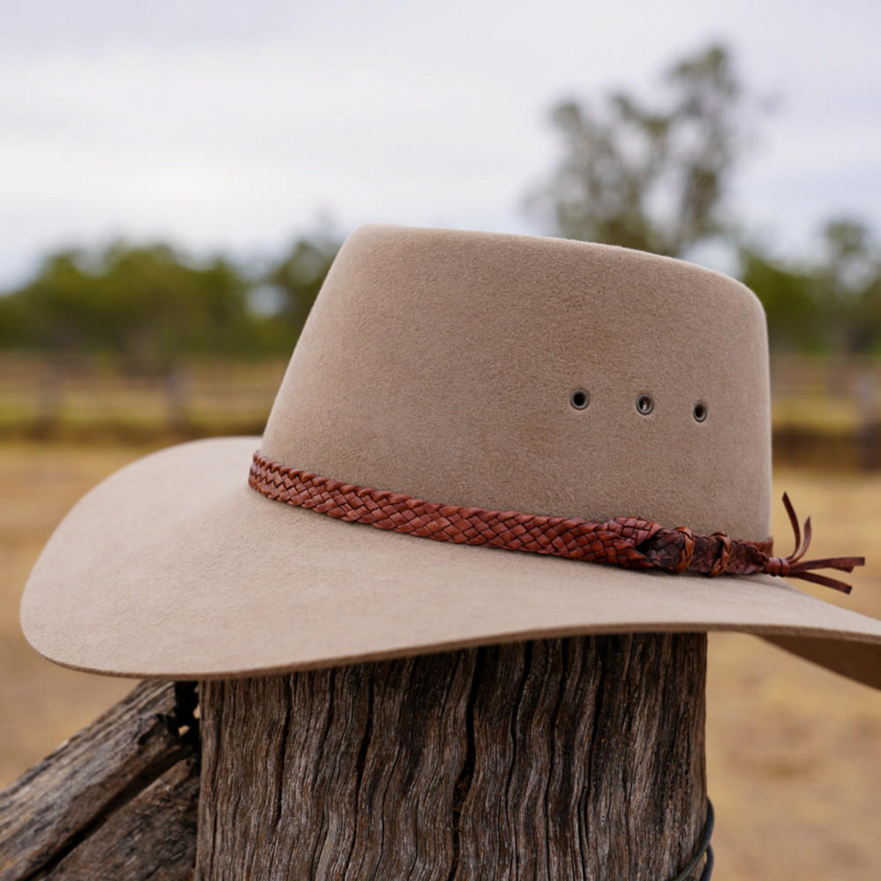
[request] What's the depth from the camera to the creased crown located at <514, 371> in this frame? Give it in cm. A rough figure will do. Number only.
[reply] 47
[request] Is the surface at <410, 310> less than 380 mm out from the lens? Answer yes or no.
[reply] No
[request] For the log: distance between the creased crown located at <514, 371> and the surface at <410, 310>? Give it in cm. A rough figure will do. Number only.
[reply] 5
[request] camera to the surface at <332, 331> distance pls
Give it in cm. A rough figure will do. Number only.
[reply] 52
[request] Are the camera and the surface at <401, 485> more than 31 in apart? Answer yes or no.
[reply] No
